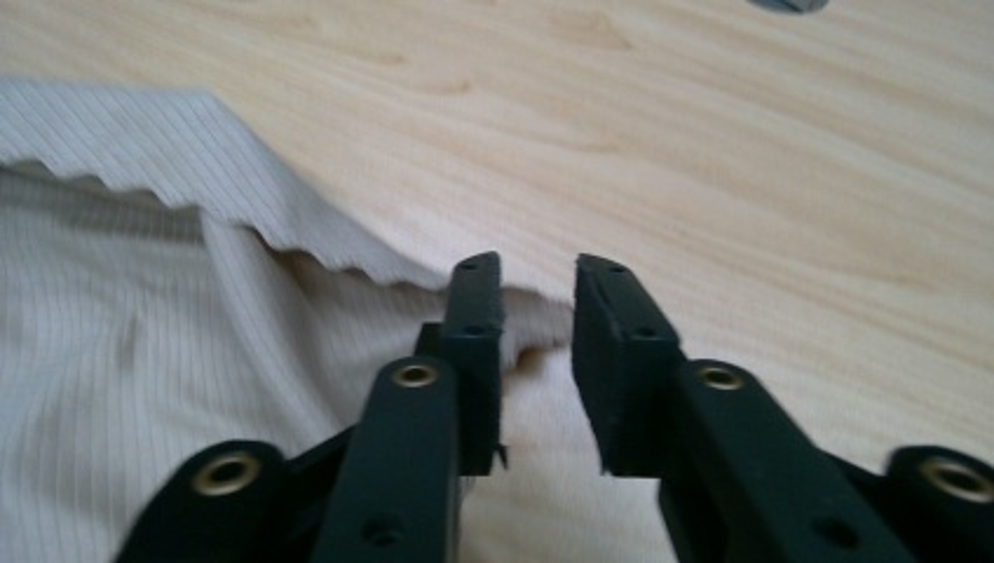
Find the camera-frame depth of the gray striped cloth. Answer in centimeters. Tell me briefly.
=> Roughly 15.6cm.
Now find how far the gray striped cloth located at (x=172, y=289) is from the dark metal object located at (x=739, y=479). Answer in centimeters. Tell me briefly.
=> roughly 16.2cm
